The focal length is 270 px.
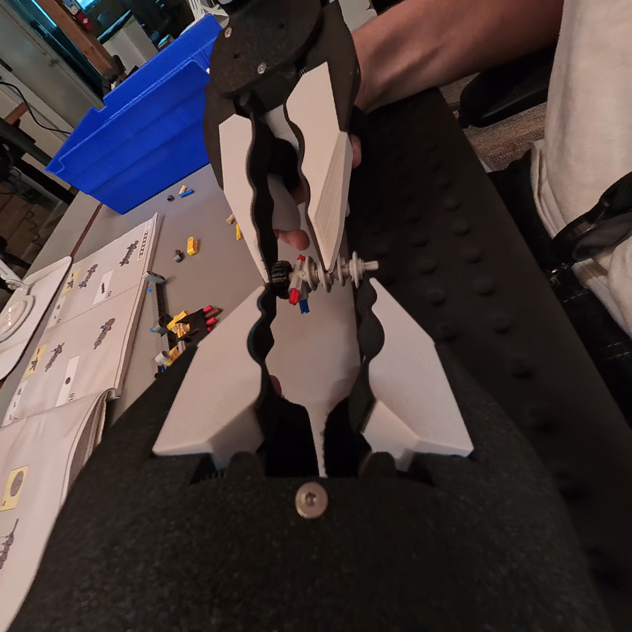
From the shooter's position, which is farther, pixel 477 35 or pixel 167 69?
pixel 167 69

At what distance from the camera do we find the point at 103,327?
309mm

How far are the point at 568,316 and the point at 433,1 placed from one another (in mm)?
244

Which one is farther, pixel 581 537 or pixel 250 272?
pixel 250 272

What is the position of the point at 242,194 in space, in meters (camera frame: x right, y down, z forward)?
(-0.041, -0.067, 0.146)

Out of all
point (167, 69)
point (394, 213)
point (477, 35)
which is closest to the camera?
point (394, 213)

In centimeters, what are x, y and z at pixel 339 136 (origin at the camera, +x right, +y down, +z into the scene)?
(1.1, -8.5, 12.5)

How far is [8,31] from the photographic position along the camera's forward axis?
346.1cm

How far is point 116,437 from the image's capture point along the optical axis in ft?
0.210

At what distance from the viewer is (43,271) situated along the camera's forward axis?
494 millimetres

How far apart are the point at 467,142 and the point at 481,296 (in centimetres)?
12.9

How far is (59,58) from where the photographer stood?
3940 millimetres

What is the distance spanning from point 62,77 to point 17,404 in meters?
6.195

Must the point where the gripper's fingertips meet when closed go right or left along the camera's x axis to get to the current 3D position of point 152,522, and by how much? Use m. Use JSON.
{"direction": "left", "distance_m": 0.029}

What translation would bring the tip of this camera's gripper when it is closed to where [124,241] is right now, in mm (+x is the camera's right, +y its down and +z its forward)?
(-288, -98, 246)

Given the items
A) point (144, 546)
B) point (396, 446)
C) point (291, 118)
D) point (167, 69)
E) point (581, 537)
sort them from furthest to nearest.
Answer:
point (167, 69)
point (291, 118)
point (581, 537)
point (396, 446)
point (144, 546)

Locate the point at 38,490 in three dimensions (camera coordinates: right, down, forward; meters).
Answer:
(-0.227, 0.142, 0.217)

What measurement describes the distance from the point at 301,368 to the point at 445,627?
5.91 inches

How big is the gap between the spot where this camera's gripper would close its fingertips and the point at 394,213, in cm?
8.6

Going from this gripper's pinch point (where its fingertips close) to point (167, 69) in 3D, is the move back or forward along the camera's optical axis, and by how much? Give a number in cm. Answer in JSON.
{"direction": "forward", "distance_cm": 30.4}

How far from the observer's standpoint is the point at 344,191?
13.2 centimetres

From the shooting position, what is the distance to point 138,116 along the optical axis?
0.341 m

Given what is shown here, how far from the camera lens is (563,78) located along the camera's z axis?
0.508 feet

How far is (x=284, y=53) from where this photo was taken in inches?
5.41

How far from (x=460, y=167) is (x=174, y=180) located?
0.423 metres

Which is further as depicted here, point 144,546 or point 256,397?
point 256,397

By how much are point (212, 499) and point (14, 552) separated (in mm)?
301
